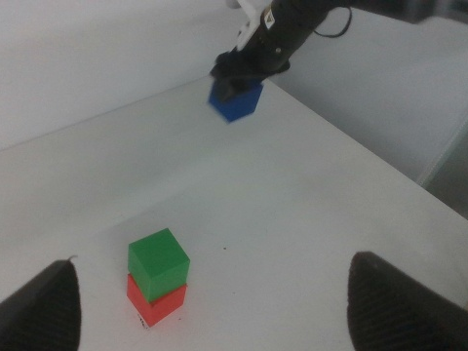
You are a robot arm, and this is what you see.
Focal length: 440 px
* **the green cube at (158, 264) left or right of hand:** Left.
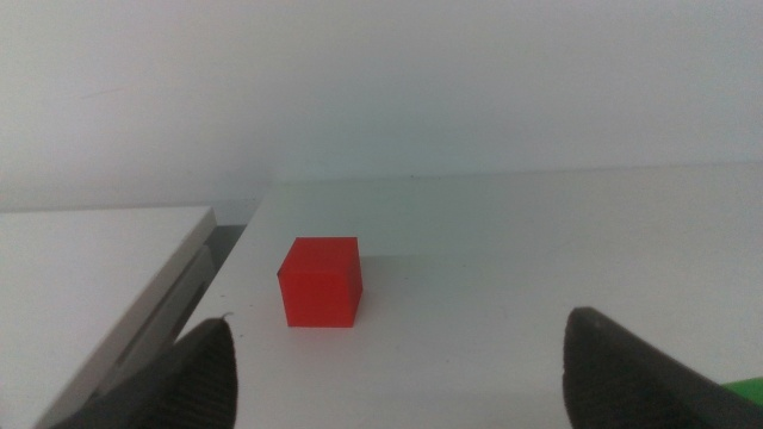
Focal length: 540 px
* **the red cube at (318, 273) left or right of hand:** Left.
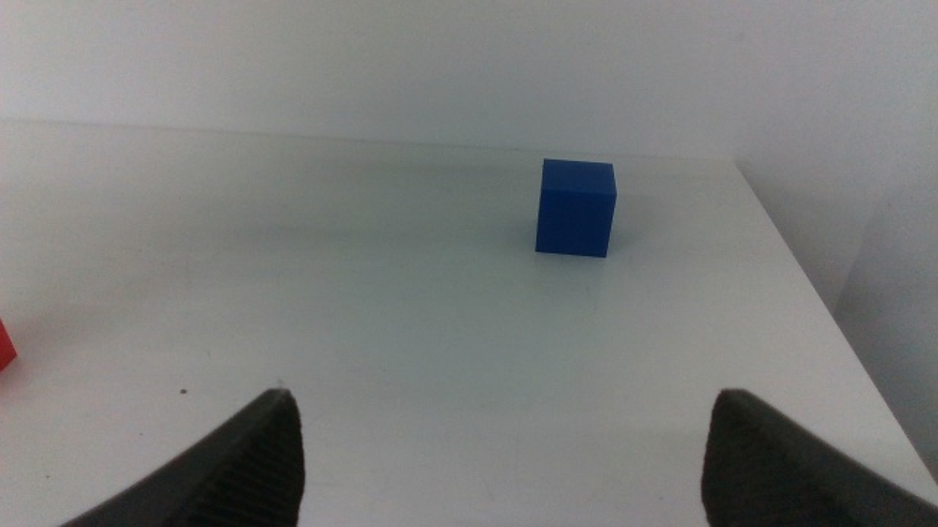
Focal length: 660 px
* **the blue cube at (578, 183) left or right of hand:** Right.
